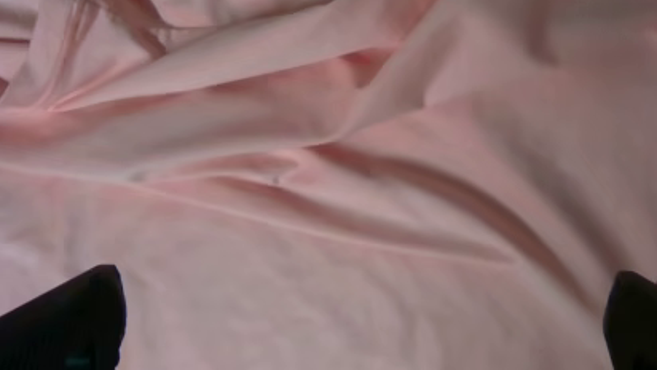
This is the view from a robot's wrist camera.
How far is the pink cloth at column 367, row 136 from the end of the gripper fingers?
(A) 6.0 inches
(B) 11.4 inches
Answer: (A) 6.0 inches
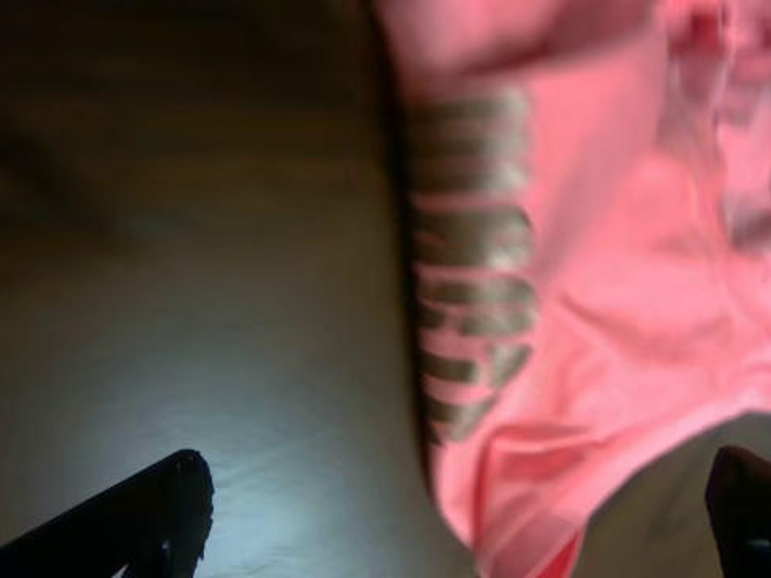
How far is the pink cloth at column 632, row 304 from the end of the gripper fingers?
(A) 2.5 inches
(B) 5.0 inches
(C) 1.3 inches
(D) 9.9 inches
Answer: (B) 5.0 inches
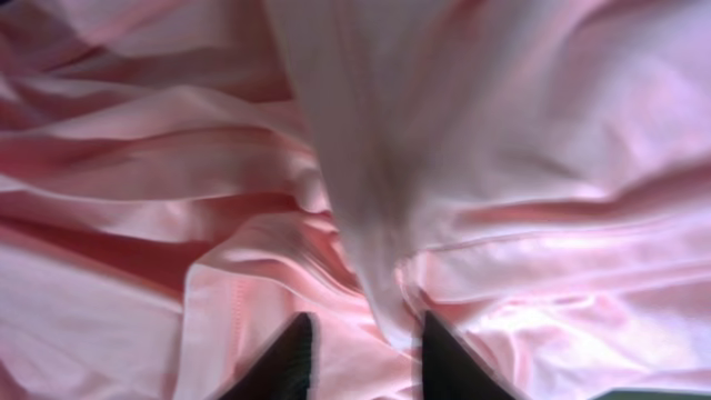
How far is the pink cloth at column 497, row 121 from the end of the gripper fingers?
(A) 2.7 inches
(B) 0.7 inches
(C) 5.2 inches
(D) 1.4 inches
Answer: (A) 2.7 inches
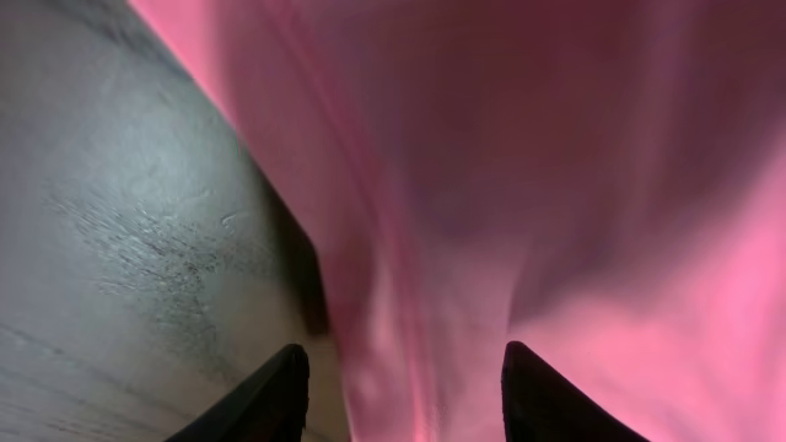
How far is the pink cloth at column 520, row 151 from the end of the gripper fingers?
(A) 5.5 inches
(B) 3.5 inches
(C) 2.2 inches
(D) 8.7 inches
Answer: (C) 2.2 inches
